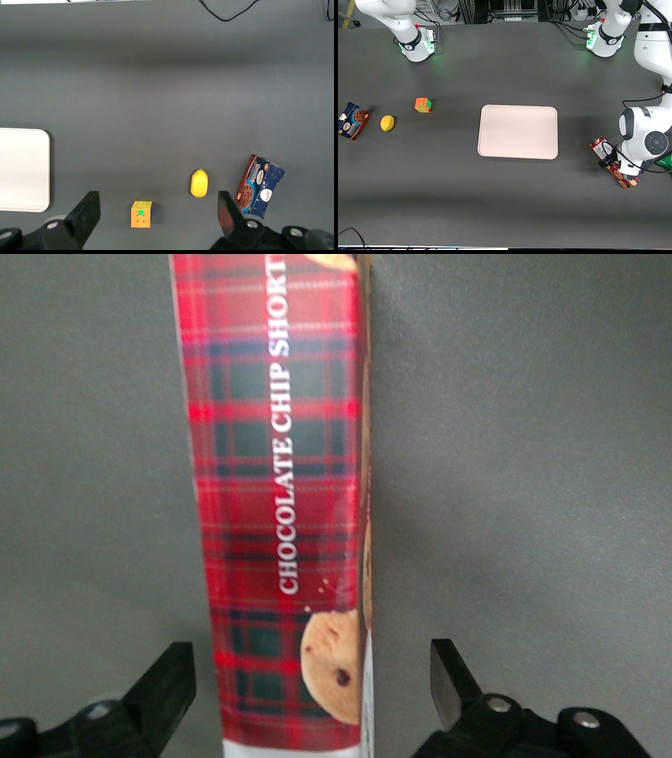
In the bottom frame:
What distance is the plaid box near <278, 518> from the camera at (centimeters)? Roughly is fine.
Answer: 10
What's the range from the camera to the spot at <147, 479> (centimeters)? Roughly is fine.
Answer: 19
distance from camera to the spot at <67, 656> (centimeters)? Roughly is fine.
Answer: 21
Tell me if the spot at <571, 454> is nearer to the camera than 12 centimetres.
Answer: Nope
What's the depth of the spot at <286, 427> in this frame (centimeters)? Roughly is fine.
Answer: 10
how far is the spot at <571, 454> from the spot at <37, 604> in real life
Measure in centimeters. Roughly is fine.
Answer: 26
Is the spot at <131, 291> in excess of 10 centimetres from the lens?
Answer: Yep
